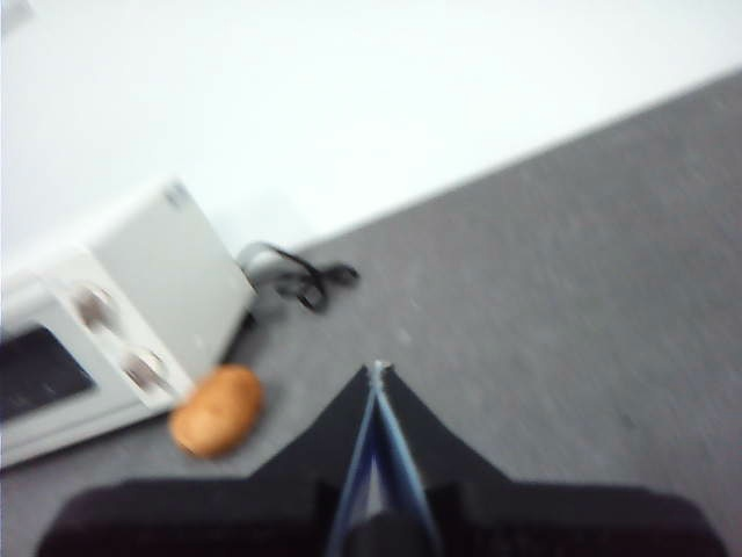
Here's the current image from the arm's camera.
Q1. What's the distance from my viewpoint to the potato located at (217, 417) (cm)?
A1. 44.6 cm

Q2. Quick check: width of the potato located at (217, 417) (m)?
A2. 0.058 m

